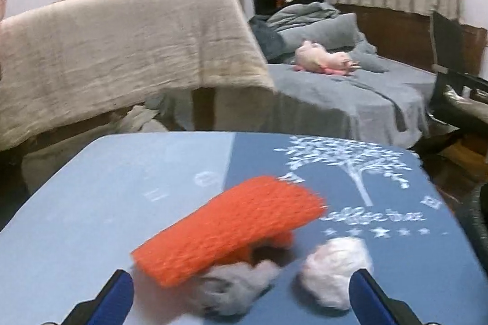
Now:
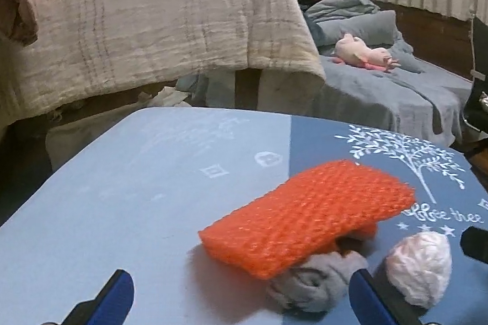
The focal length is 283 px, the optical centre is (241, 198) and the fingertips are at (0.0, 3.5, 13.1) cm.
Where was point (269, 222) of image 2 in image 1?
[173, 241]
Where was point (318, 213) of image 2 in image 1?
[216, 230]
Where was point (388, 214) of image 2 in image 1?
[292, 225]
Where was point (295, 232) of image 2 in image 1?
[193, 248]
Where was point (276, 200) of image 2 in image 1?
[189, 220]
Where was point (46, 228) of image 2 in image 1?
[20, 252]
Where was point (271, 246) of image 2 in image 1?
[169, 261]
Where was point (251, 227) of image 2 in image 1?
[160, 246]
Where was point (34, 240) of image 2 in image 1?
[12, 263]
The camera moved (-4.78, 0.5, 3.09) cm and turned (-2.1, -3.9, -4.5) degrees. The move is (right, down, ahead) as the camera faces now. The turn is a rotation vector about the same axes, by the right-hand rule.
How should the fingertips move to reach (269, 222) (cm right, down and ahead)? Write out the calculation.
In image 1: (173, 241)
Lens distortion: small
Without the rotation = (173, 241) rotated by (2.1, 3.9, 4.5) degrees = (191, 225)
Disparity in x = 191 − 269 = -78 px
Pixels from centre = 191 − 241 = -50 px
Depth = (focal length × move right − pixels from centre × move ahead) ÷ disparity = (283 × (-4.78) − (-50) × 3.09) ÷ (-78) = (-1352.74 − (-154.5)) ÷ (-78) = -1198.24 ÷ (-78) = 15.4 cm
Right of the camera = (x − centre x) × depth ÷ focal length = (269 − 241) × 15.4 ÷ 283 = 1.5 cm
Down from the camera = (y − centre y) × depth ÷ focal length = (222 − 198) × 15.4 ÷ 283 = 1.3 cm
Offset = (right, down, depth) − fingertips = (1.5, 1.3, 15.4) − (0.0, 3.5, 13.1) = (1.5, -2.2, 2.3) cm
Between the fingers? no
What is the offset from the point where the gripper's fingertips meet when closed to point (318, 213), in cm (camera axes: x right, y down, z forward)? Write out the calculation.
In image 1: (216, 230)
Lens distortion: small
Without the rotation = (216, 230) rotated by (2.1, 3.9, 4.5) degrees = (233, 218)
Disparity in x = 233 − 318 = -85 px
Pixels from centre = 233 − 241 = -8 px
Depth = (focal length × move right − pixels from centre × move ahead) ÷ disparity = (283 × (-4.78) − (-8) × 3.09) ÷ (-85) = (-1352.74 − (-24.72)) ÷ (-85) = -1328.02 ÷ (-85) = 15.6 cm
Right of the camera ≈ 4.4 cm
Down from the camera ≈ 0.9 cm
Offset = (right, down, depth) − fingertips = (4.4, 0.9, 15.6) − (0.0, 3.5, 13.1) = (4.4, -2.6, 2.5) cm
Between the fingers? no
